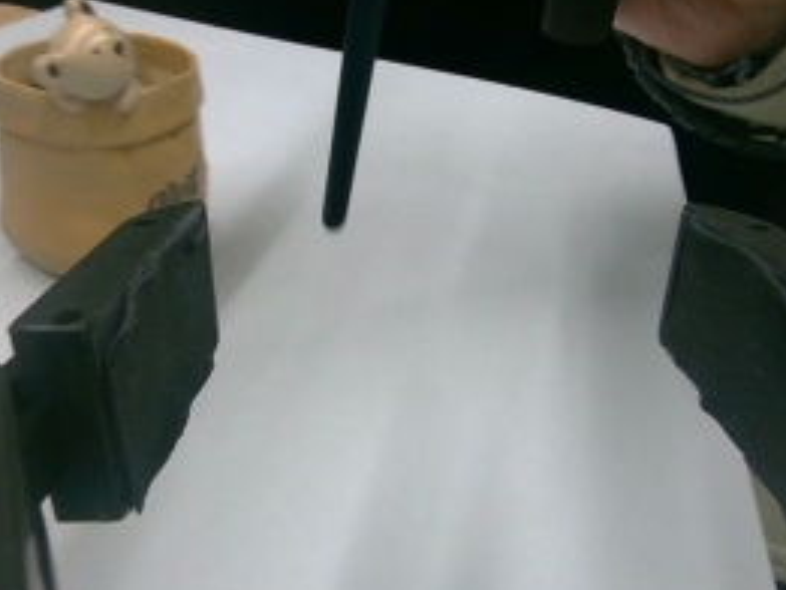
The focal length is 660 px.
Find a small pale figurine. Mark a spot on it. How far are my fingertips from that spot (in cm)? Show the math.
Where the fingertips would meet: pixel (452, 283), depth ≈ 11.2 cm
Small pale figurine: pixel (85, 67), depth ≈ 21.1 cm
Ahead = object depth - fingertip depth = 21.1 - 11.2 = 9.9 cm
Right of the fingertips ≈ -11.0 cm
Down from the fingertips ≈ -6.8 cm
Total distance = sqrt(ahead^2 + right^2 + down^2) = sqrt(9.9^2 + (-11.0)^2 + (-6.8)^2) = 16.3 cm
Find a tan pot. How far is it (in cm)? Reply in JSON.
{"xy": [100, 164], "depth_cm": 23.8}
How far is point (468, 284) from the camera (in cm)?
30.0
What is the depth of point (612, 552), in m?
0.198
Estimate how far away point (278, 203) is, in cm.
33.6
